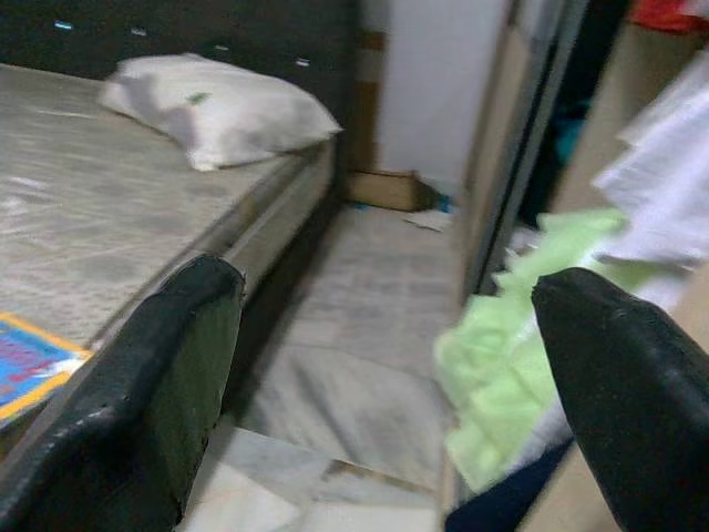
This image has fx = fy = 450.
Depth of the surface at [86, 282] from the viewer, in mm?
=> It's about 664 millimeters away.
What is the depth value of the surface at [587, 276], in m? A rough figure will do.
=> Approximately 0.09 meters.
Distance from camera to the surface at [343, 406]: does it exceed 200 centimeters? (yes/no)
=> no
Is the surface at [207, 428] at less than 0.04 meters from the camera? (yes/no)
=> no
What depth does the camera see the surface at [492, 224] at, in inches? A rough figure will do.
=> Its depth is about 42 inches.
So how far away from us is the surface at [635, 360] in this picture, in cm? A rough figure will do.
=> Its depth is about 7 centimeters.
